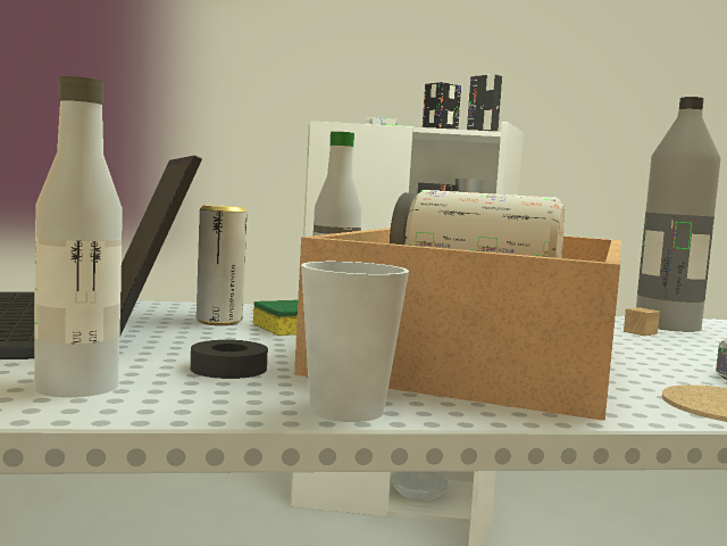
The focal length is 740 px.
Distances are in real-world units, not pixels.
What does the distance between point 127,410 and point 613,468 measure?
1.158 feet

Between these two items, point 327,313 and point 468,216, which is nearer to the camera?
point 327,313

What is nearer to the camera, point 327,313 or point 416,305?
point 327,313

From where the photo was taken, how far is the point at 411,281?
0.600 m

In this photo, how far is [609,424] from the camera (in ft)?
1.800

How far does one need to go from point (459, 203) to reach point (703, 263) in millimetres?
489

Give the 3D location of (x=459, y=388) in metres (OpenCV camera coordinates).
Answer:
(0.078, 0.093, 0.594)

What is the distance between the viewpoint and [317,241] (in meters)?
0.624

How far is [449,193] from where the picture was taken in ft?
2.189

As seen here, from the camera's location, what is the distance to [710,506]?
2.251 metres

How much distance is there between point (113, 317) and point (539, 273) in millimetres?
325

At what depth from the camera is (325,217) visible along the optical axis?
90.2 centimetres

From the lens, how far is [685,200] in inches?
37.59

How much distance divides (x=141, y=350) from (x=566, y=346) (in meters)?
0.390

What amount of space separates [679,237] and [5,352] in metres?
0.801

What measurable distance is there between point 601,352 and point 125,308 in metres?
0.409

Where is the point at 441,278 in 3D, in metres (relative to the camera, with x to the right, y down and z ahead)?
(0.063, 0.004, 0.591)

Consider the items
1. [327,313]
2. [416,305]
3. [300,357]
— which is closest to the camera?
[327,313]

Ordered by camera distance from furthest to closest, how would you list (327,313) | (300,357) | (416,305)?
(300,357) > (416,305) > (327,313)

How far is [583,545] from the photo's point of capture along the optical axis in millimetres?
1956

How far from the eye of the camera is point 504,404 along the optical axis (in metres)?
0.583

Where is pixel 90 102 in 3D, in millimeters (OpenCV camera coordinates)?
(-198, -123, 539)
